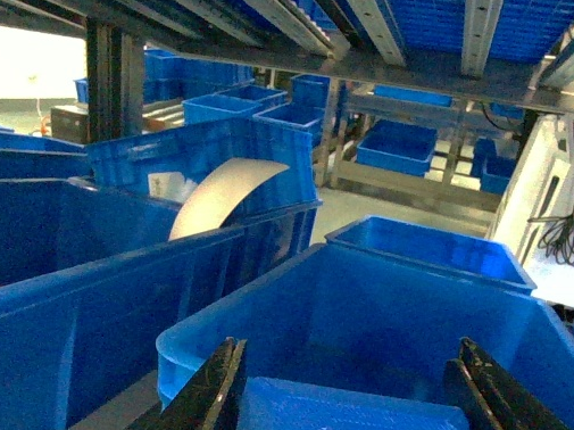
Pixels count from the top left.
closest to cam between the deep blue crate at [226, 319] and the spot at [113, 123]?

For the deep blue crate at [226, 319] versus the spot at [113, 123], closer to the camera is the deep blue crate at [226, 319].

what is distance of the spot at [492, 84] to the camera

Looking through the camera, the spot at [492, 84] is about 893 mm away.

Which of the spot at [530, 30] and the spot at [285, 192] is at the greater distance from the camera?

Of the spot at [530, 30] and the spot at [285, 192], the one with the larger depth is the spot at [285, 192].

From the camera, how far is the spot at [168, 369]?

The depth of the spot at [168, 369] is 297 mm.

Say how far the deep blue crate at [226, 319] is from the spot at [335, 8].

distance from the deep blue crate at [226, 319] to the spot at [335, 8] is roughly 584 mm

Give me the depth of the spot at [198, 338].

In this image, the depth of the spot at [198, 338] is roughly 340 mm.

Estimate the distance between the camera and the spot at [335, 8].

In this image, the depth of the spot at [335, 8] is roughly 764 mm.

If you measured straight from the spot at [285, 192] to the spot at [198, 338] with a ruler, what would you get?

The Euclidean distance from the spot at [285, 192] to the spot at [198, 338] measures 631 mm.

